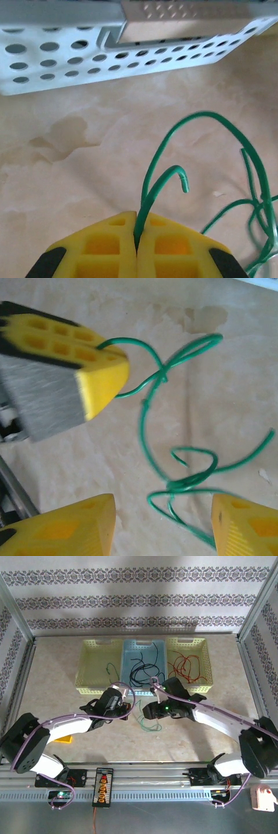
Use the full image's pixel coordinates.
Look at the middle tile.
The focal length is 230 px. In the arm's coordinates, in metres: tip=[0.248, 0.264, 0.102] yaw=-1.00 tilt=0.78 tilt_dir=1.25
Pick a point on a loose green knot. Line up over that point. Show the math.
Loose green knot: at (192, 478)
Going straight down, the gripper lands at: (227, 479)
Offset right in the image ≈ -0.028 m
Offset up in the image ≈ -0.001 m
Image right, in the arm's axes = (cos(yaw), sin(yaw)) = (cos(-1.00), sin(-1.00)) = (0.540, -0.841)
Image up, in the arm's axes = (-sin(yaw), cos(yaw)) = (0.841, 0.540)
Move = offset right * image right + offset up * image up = -0.028 * (0.540, -0.841) + (-0.001) * (0.841, 0.540) = (-0.016, 0.023) m
New position = tip + move = (0.248, 0.264) + (-0.016, 0.023) = (0.232, 0.287) m
Distance to move = sqrt((-0.016)^2 + 0.023^2) = 0.028 m
Lined up before moving (within 0.02 m)? 0.028 >= 0.02, so no
